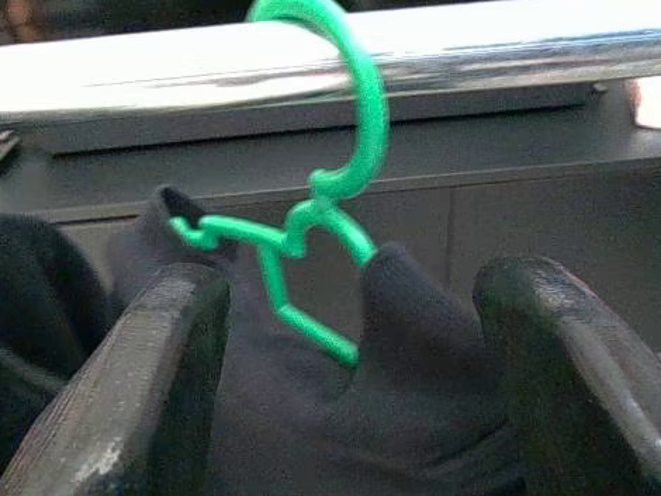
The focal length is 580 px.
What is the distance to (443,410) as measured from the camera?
12.8cm

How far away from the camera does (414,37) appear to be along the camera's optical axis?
117 mm

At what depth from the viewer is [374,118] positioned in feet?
0.390

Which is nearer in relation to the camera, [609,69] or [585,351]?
[585,351]

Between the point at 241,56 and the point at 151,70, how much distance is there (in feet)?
0.062

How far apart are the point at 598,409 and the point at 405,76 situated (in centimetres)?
8.0

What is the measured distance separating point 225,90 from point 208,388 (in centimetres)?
6.8

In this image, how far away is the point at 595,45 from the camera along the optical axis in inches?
4.73

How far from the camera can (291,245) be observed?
128 millimetres

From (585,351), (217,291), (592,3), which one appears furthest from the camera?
(592,3)

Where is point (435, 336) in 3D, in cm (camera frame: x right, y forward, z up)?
(2.2, 12.1, -1.9)

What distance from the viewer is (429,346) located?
0.400 ft

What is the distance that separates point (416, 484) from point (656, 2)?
119 millimetres

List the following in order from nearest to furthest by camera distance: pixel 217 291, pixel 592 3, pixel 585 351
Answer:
pixel 585 351 < pixel 217 291 < pixel 592 3

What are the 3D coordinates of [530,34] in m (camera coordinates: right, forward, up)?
(0.041, 0.119, 0.044)

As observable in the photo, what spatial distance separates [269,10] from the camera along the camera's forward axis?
0.402 feet

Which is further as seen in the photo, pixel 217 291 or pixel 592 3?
pixel 592 3

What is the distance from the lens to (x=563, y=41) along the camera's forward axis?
119 mm

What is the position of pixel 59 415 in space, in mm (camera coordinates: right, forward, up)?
(-29, 60, -18)

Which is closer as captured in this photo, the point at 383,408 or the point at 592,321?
the point at 592,321

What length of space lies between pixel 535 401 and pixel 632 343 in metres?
0.016

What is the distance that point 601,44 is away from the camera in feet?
0.394

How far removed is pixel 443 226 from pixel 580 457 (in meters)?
0.637
